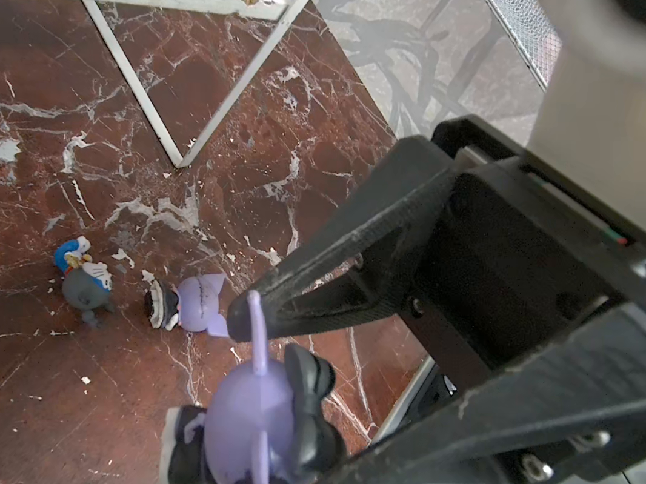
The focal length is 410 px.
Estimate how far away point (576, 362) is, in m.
0.086
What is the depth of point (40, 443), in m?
0.230
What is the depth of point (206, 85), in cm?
43.5
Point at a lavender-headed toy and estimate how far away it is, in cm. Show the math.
Location: (186, 303)
Edges: (145, 308), (218, 305)
Span in pixels = sqrt((218 - 145)^2 + (308 - 305)^2) = 73 px
Actual span ≈ 5.0 cm
Depth = focal length * actual span / span in pixels = 410 * 5.0 / 73 = 28.1 cm
